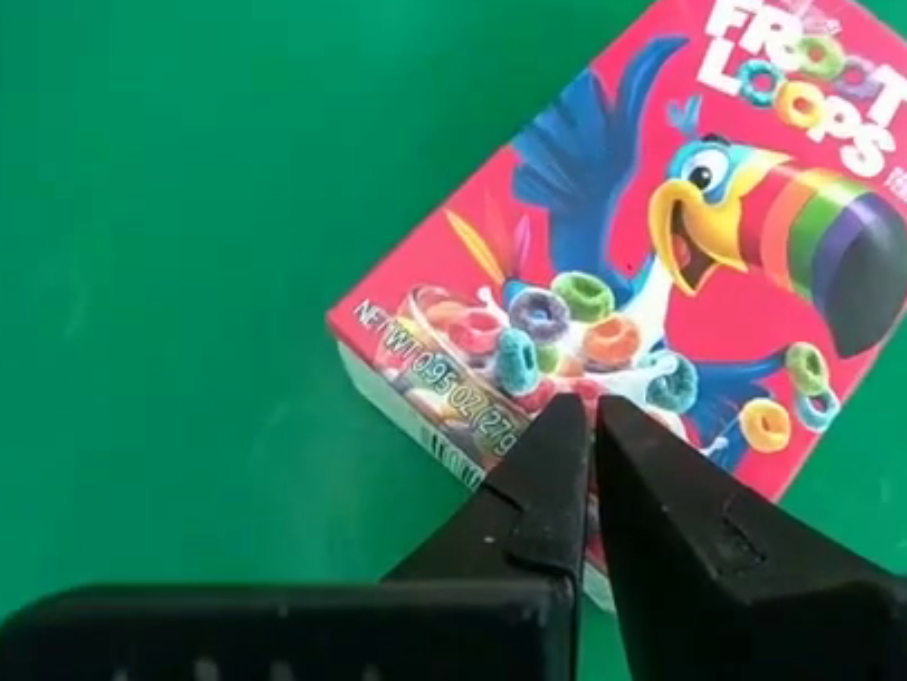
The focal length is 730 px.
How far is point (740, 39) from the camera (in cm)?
13.5
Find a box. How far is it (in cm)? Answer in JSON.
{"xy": [675, 260], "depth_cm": 12.0}
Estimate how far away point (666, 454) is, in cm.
8.4
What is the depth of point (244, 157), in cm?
16.0
